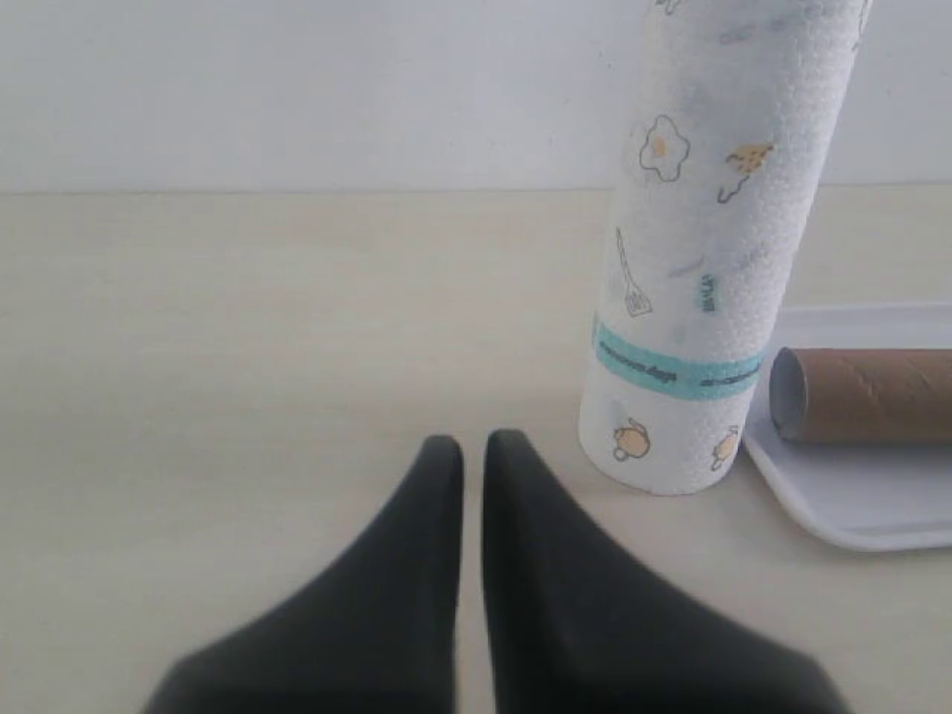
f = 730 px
the roll L-R distance from jaws: right by 9.1 cm
end effector tip to the tray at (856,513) distance: 30.0 cm
the roll approach depth from the fingertips: 18.8 cm
